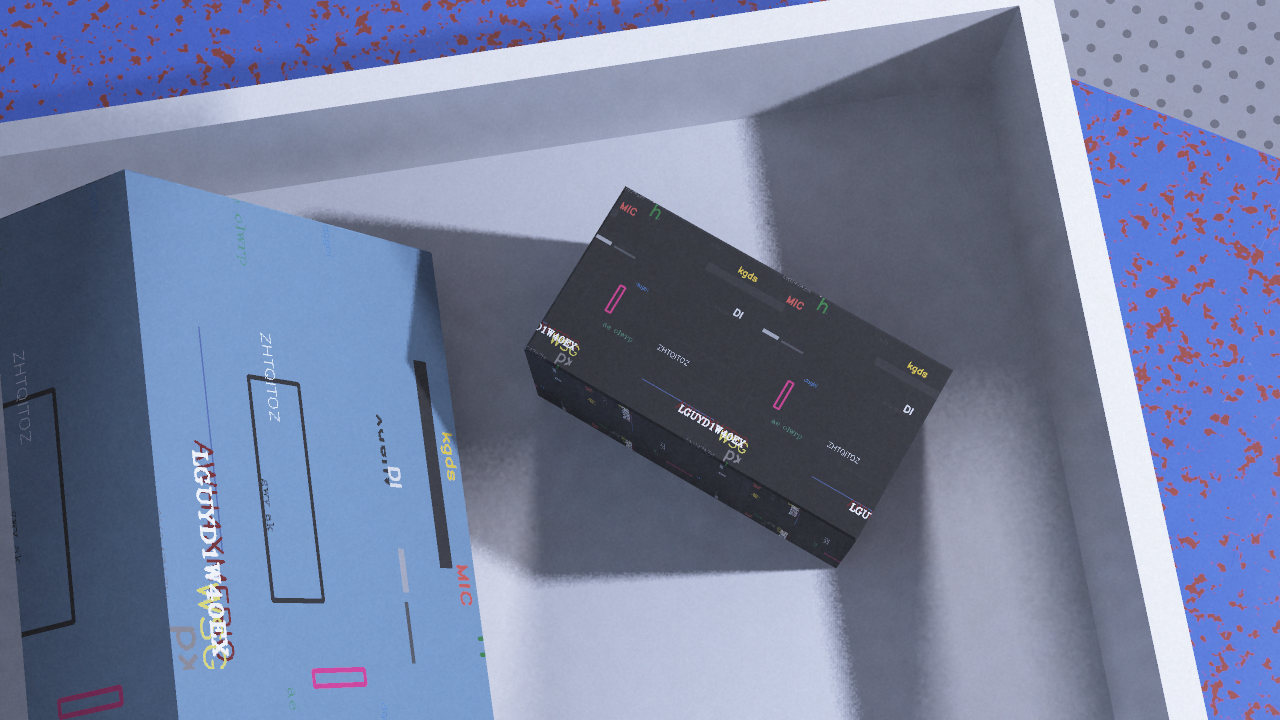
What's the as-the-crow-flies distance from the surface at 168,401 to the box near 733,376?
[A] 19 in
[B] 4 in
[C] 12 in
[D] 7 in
D
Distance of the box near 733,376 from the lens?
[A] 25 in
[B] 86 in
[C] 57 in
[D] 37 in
A
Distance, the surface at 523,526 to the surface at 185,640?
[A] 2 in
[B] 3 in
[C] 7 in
C
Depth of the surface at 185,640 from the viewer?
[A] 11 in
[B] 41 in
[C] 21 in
C
